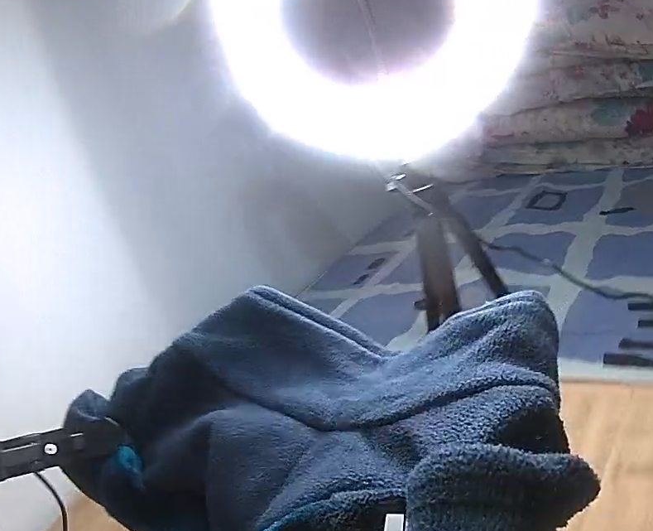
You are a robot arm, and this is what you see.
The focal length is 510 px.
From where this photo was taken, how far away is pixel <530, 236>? ~672 mm
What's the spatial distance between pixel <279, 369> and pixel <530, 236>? ~553 mm
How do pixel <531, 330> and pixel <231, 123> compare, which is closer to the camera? pixel <531, 330>
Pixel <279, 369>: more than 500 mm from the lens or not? no
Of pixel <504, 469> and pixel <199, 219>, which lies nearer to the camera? pixel <504, 469>
